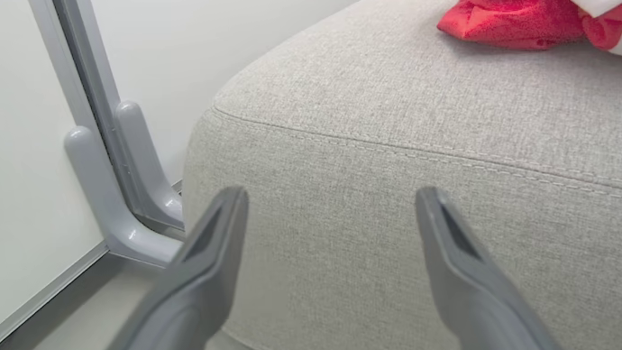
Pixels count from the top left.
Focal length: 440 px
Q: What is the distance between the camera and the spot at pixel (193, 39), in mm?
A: Depth: 699 mm.
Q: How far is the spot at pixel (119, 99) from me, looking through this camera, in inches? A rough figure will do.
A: That's 24 in.
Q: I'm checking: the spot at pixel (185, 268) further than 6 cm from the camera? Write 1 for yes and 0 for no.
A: 1
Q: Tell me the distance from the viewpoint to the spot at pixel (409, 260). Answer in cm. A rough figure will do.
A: Estimated at 27 cm.
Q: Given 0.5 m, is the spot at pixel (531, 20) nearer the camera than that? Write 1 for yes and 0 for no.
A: 1
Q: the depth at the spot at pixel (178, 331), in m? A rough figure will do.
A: I'd estimate 0.07 m.
